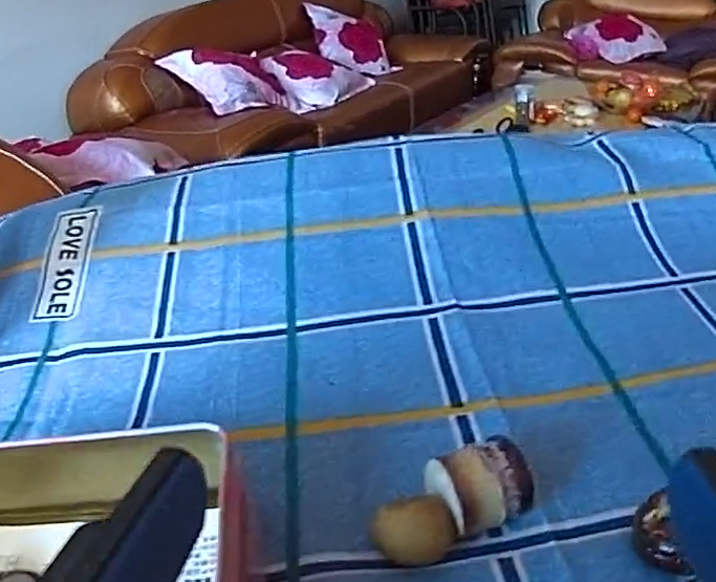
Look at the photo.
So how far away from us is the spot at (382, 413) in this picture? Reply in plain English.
In this image, the depth of the spot at (382, 413) is roughly 11.6 in.
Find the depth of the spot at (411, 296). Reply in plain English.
The camera is separated from the spot at (411, 296) by 14.4 in.
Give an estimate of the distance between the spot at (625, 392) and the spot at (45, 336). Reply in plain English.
Going straight from the spot at (625, 392) to the spot at (45, 336) covers 13.3 in.
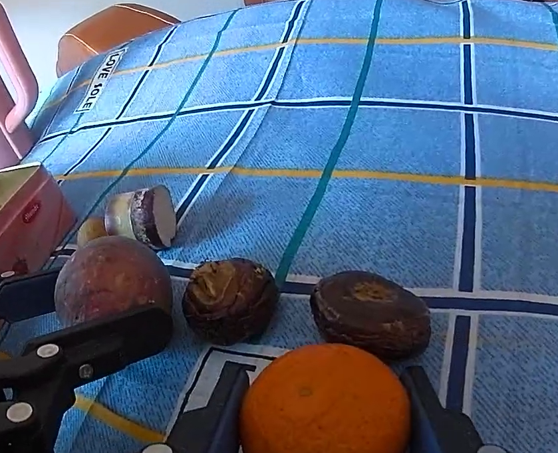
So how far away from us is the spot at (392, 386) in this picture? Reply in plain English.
In this image, the depth of the spot at (392, 386) is roughly 3.7 in.
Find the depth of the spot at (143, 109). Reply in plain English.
The camera is separated from the spot at (143, 109) by 14.4 in.
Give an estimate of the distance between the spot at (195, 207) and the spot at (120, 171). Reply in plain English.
Going straight from the spot at (195, 207) to the spot at (120, 171) covers 4.1 in.
